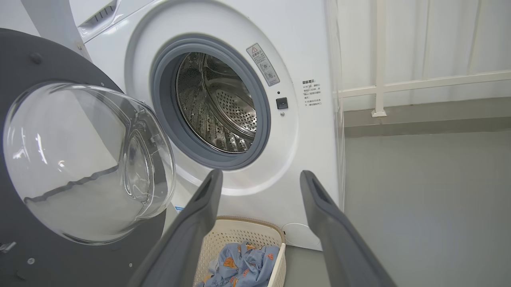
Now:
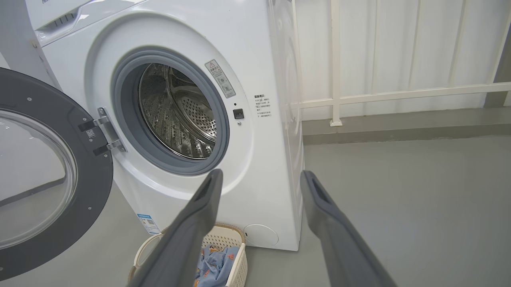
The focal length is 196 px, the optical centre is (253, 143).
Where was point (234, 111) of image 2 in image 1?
[277, 100]
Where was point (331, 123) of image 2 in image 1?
[373, 114]
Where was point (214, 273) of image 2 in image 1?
[254, 273]
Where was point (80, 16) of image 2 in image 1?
[119, 7]
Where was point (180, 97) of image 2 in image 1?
[214, 90]
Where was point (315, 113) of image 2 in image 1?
[353, 103]
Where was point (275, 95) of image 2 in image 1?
[328, 80]
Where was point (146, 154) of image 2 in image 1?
[184, 147]
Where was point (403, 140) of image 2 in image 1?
[459, 133]
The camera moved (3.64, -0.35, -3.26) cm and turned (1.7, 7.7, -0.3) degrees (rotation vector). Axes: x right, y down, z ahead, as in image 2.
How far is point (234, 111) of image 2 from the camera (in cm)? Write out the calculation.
Same point in image 1: (277, 100)
Lens distortion: small
With the camera's turn undone = (277, 100) rotated by (-1.7, -7.7, 0.3) degrees = (251, 106)
Shift in x = 251 − 234 = 17 px
Pixels from centre = 251 − 253 = -2 px
Depth = (focal length × move right − pixels from centre × move ahead) ÷ shift = (196 × 3.64 − (-2) × (-3.26)) ÷ 17 = (713.44 − 6.52) ÷ 17 = 706.92 ÷ 17 = 41.6 cm
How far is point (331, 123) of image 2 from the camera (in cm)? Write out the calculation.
Same point in image 1: (373, 114)
Lens distortion: small
With the camera's turn undone = (373, 114) rotated by (-1.7, -7.7, 0.3) degrees = (339, 122)
Shift in x = 339 − 331 = 8 px, too small to triangulate
Depth ≈ 115.3 cm
